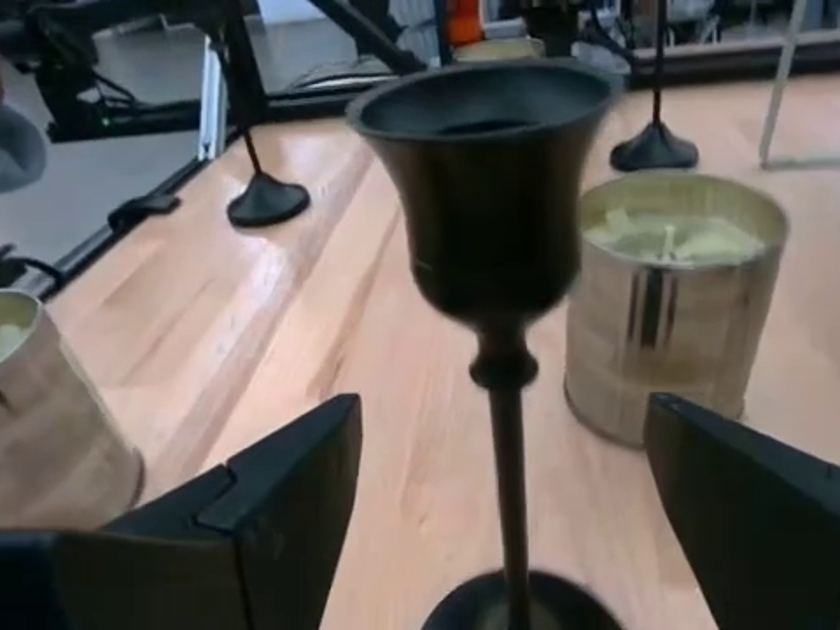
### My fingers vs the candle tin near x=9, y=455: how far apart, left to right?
16.1 cm to the left

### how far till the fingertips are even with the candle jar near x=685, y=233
12.6 cm

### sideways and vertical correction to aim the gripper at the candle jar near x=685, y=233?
8.4 cm to the right and 0.9 cm up

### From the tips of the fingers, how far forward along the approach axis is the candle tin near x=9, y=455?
6.9 cm

